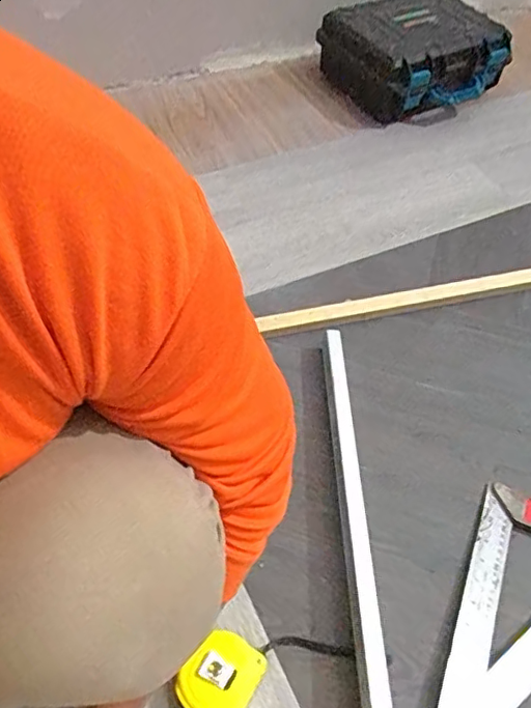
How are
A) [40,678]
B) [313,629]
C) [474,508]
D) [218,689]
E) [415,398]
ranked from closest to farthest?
[40,678] → [218,689] → [313,629] → [474,508] → [415,398]

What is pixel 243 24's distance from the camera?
129.5 cm

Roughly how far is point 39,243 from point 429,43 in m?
1.134

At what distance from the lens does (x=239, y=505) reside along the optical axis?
0.393 m

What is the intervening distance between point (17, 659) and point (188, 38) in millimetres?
1367

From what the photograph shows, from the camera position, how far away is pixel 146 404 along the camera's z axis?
293 mm

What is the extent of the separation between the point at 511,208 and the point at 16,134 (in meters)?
0.968

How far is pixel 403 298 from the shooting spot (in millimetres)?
864

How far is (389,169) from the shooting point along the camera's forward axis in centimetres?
107.0

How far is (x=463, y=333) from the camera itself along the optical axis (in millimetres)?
859

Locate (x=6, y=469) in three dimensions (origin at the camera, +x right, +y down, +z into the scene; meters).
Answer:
(-0.119, 0.053, 0.273)

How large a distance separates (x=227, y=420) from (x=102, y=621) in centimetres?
12.7

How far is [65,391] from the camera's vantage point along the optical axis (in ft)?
0.867

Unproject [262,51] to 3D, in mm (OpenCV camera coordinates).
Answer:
(-5, -653, 1279)

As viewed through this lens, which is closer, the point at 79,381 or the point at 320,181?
the point at 79,381

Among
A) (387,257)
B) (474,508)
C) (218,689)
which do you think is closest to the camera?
(218,689)

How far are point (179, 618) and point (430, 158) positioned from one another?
3.281 ft

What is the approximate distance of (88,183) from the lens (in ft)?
0.739

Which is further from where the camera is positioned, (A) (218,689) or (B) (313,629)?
(B) (313,629)

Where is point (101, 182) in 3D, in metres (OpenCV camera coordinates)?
(-0.063, -0.066, 0.228)

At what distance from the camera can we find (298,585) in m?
0.637

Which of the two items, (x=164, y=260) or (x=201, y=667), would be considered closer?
(x=164, y=260)

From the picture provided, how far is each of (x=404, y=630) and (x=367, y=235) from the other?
2.023 ft
